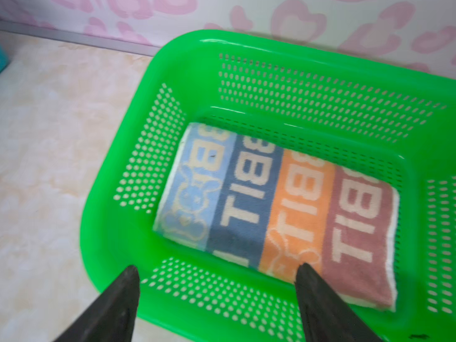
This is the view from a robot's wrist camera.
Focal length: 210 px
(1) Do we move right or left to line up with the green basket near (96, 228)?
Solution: From what I can see, left.
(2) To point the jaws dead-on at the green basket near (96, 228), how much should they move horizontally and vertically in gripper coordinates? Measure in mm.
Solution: It's 100 millimeters left and 44 millimeters down in the gripper's frame.
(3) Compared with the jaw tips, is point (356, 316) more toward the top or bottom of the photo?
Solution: Point (356, 316) is nearer the bottom of the photo than the jaw tips.
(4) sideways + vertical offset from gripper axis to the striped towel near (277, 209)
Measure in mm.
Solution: Move 75 millimeters right and 75 millimeters down.
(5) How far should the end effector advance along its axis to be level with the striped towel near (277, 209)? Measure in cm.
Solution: 13.1 centimeters more.
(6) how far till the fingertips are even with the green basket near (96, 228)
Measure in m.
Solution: 0.072 meters ahead.
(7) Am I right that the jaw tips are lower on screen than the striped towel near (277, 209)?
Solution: Yes.
